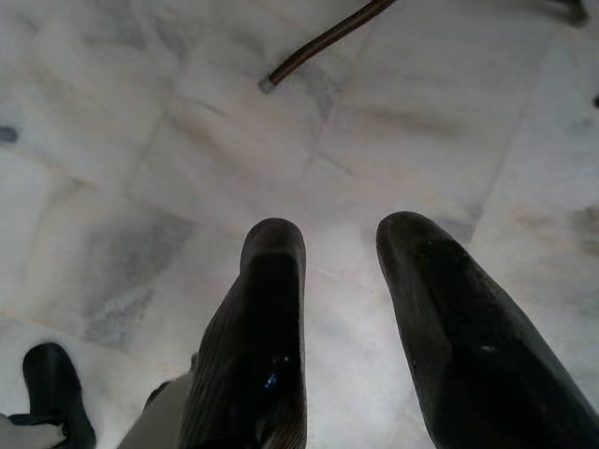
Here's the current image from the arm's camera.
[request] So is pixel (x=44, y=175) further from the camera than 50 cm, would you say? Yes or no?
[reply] Yes.
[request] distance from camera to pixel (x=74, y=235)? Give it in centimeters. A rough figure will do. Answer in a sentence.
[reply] The depth is 61 cm.
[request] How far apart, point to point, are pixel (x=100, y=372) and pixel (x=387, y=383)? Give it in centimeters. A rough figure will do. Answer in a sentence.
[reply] It comes to 45 cm.
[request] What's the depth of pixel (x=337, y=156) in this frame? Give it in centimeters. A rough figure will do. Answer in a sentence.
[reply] It's about 64 cm away.
